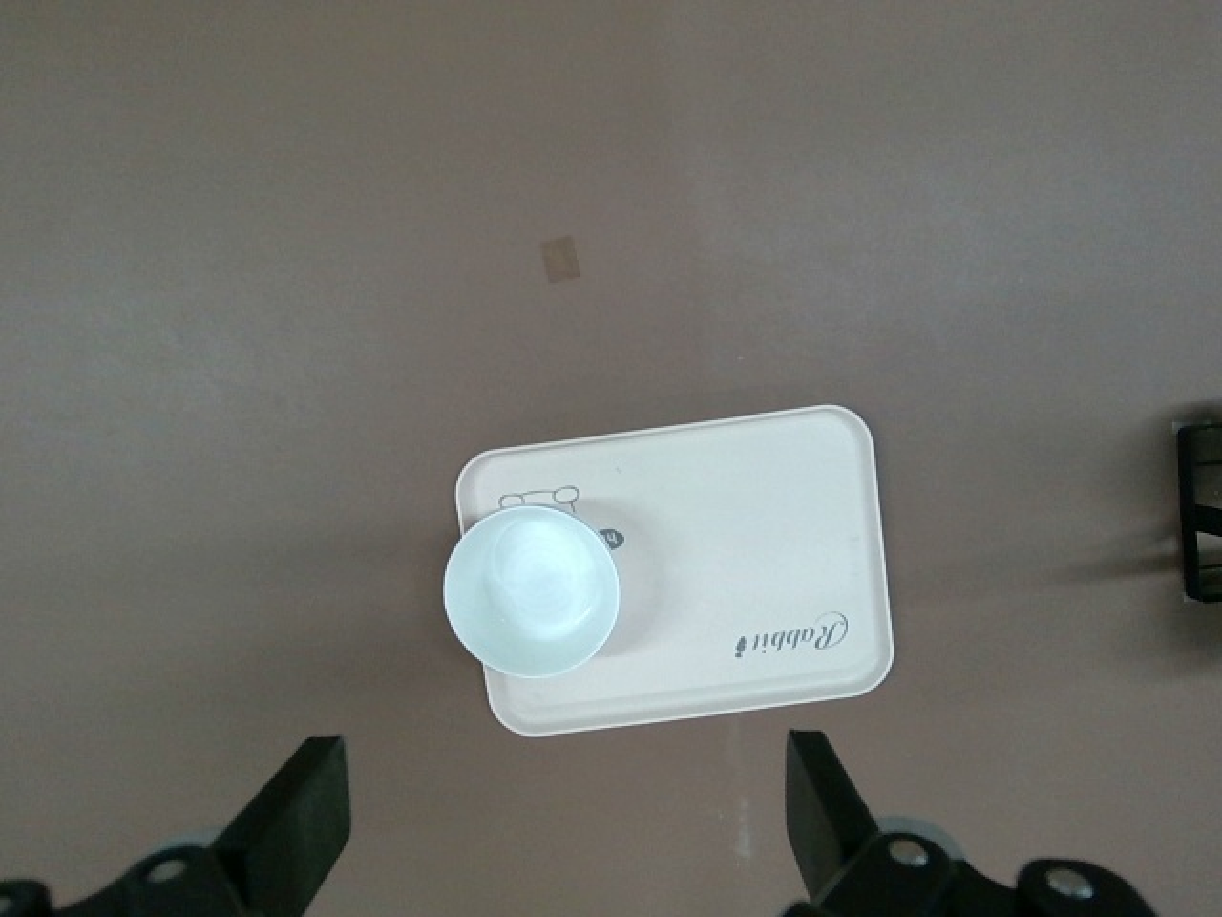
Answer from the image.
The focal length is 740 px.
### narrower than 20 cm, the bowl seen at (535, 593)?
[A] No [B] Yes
[B]

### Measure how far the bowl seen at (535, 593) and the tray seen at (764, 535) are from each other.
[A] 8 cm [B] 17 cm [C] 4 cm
[B]

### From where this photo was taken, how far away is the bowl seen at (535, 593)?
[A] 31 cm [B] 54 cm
[B]

